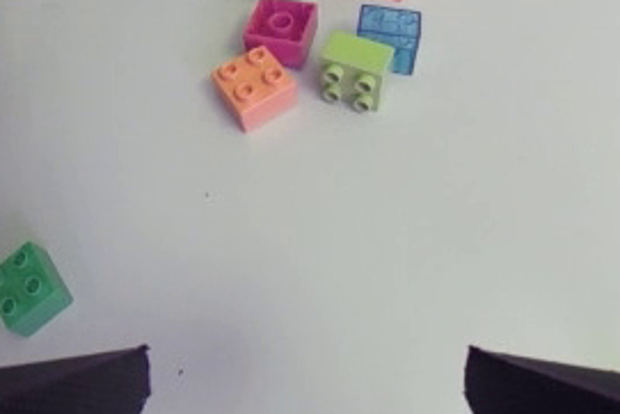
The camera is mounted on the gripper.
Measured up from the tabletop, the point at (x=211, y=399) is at 0 mm.
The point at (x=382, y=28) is 29 mm above the tabletop.
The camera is 221 mm above the tabletop.
